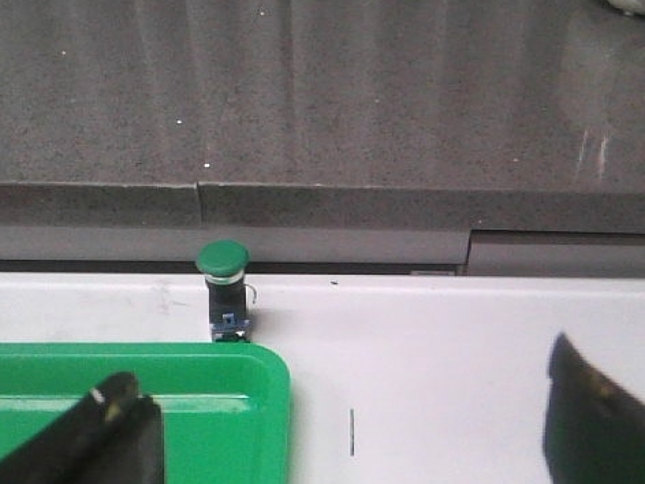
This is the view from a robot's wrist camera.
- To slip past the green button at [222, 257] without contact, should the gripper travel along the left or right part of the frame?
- right
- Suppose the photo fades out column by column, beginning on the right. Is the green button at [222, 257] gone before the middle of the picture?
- no
